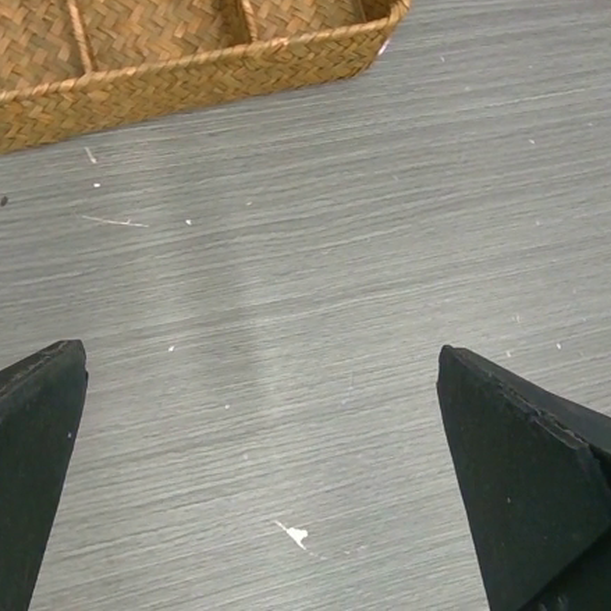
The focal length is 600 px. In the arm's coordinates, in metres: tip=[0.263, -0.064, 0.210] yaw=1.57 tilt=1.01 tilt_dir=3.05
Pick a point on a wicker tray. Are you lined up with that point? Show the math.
Wicker tray: pixel (107, 16)
Spot straight below the gripper: (215, 357)
Offset right in the picture ≈ -0.066 m
Offset up in the picture ≈ 0.197 m
Picture right, in the arm's axes = (cos(yaw), sin(yaw)) = (cos(1.57), sin(1.57)) = (0.001, 1.000)
Picture up, in the arm's axes = (-sin(yaw), cos(yaw)) = (-1.000, 0.001)
Move = offset right · picture right + offset up · picture up = -0.066 · (0.001, 1.000) + 0.197 · (-1.000, 0.001) = (-0.197, -0.066) m
New position = tip + move = (0.263, -0.064) + (-0.197, -0.066) = (0.066, -0.130) m
Length of the move = √((-0.197)² + (-0.066)²) = 0.208 m
Lined up (within 0.02 m)? 0.208 ≥ 0.02, so no
